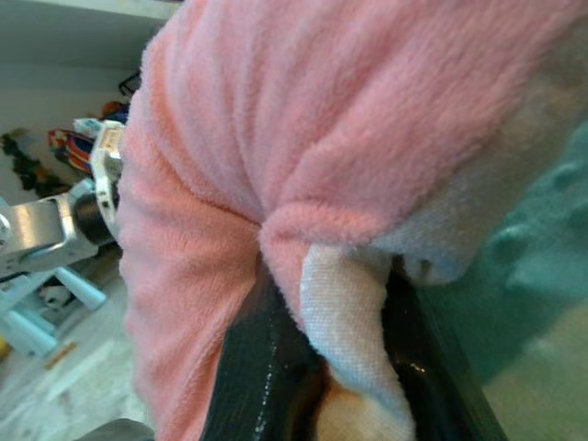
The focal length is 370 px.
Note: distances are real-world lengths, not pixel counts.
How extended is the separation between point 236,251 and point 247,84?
0.143 ft

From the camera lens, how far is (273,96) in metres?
0.063

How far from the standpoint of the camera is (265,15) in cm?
6.0

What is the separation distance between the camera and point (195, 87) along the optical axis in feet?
0.251

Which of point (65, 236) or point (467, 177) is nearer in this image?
point (467, 177)

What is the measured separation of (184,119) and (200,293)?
0.041 metres

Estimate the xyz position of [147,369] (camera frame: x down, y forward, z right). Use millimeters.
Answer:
(39, 97, -38)

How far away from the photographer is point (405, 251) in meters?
0.058

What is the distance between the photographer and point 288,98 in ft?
0.199

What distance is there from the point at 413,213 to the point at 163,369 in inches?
2.93

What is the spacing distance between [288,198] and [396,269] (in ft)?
0.077

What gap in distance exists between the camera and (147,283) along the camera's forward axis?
10.2 cm

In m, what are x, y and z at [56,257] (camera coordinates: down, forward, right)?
(0.034, 0.329, -0.209)

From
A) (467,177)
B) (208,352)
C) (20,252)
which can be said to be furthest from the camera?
(20,252)

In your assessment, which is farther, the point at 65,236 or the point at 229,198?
the point at 65,236

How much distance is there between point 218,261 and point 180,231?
13mm

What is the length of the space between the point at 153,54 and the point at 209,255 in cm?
5.0

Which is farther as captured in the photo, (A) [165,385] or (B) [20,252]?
(B) [20,252]

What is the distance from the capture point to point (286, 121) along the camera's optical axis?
62mm

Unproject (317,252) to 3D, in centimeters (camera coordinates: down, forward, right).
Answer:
(0.5, 5.8, 0.3)

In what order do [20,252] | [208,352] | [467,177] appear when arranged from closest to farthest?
[467,177], [208,352], [20,252]

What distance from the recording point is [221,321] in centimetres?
8.6

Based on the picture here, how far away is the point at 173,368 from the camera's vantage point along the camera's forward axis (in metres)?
0.092
